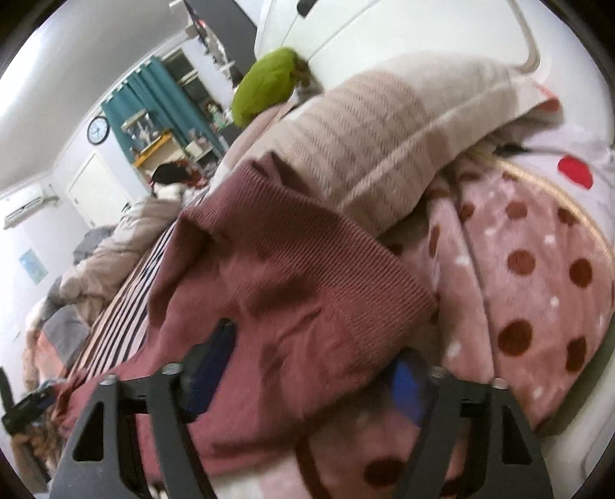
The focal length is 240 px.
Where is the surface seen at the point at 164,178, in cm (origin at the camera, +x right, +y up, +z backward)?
(-123.5, 74.0, -177.4)

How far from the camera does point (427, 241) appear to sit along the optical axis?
141mm

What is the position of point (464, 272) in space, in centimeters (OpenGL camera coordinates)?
(8.0, -0.6, -9.7)

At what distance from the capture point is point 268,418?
9.8 cm

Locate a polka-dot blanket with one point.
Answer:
(538, 307)

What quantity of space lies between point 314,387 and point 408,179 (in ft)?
0.428

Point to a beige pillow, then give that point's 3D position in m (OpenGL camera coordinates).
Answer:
[384,127], at (0.055, 0.089, -0.132)

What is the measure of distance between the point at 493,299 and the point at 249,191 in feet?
0.424

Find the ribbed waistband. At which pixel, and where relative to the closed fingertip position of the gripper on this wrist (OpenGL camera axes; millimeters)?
[346, 276], offset (18, 30, 30)

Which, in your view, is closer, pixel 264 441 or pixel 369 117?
pixel 264 441

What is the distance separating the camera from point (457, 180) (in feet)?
0.512

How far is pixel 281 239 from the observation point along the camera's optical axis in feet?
0.355

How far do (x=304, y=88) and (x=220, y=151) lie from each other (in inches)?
91.26

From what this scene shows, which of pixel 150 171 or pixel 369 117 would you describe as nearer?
pixel 369 117

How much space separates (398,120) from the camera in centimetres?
13.0

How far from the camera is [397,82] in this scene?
5.11 inches

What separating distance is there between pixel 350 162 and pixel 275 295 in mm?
93

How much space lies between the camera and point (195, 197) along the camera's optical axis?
5.783 ft

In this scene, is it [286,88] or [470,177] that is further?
[286,88]

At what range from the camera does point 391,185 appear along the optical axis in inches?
5.31
